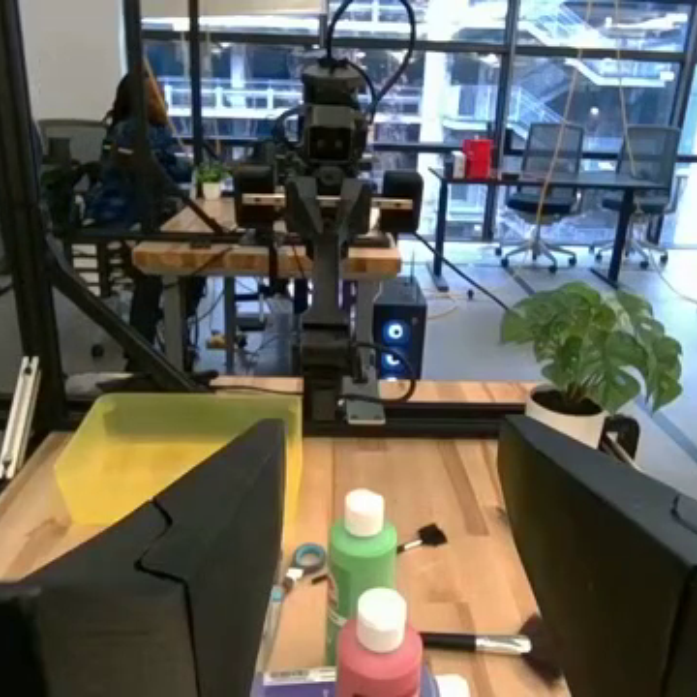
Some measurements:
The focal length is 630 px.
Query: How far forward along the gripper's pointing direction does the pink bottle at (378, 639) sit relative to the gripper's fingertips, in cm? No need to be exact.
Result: For the fingertips to be even with the pink bottle at (378, 639), the arm must advance 17 centimeters.
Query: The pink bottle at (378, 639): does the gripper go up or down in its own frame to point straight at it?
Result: To aim directly at the pink bottle at (378, 639), the end effector must shift, in its own frame, down.
